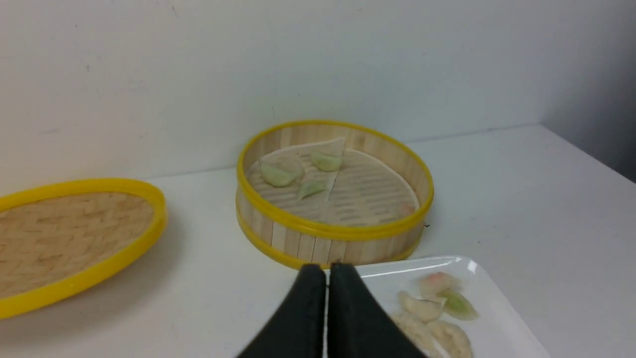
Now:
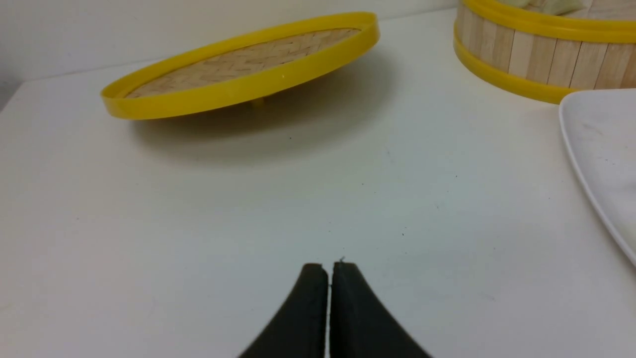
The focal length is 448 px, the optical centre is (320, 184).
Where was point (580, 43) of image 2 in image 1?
[315, 237]
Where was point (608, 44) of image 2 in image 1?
[331, 240]
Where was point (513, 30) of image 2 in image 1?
[272, 220]
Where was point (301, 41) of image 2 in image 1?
[97, 202]
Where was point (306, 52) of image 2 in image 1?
[101, 219]
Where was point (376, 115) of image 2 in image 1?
[164, 283]
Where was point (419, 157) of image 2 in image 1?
[198, 330]
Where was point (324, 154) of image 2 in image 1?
[112, 331]
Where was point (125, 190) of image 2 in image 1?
out of view
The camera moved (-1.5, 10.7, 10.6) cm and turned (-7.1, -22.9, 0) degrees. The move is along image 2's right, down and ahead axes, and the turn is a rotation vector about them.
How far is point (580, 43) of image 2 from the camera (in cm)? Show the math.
In image 1: (315, 237)
Lens distortion: small
Corrected for the turn = (315, 237) rotated by (7.1, 22.9, 0) degrees = (503, 182)
Disparity in y = 182 - 43 = 139 px
Pixels from centre = 182 - 184 = -2 px
Depth = (focal length × move down - pixels from centre × move ahead) / disparity = (448 × 10.7 - (-2) × 10.6) / 139 = (4793.6 - (-21.2)) / 139 = 4814.8 / 139 = 34.6 cm
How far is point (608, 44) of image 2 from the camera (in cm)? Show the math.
In image 1: (331, 240)
Lens distortion: small
Corrected for the turn = (331, 240) rotated by (7.1, 22.9, 0) degrees = (522, 186)
Disparity in y = 186 - 44 = 142 px
Pixels from centre = 186 - 184 = 2 px
Depth = (focal length × move down - pixels from centre × move ahead) / disparity = (448 × 10.7 - 2 × 10.6) / 142 = (4793.6 - 21.2) / 142 = 4772.4 / 142 = 33.6 cm
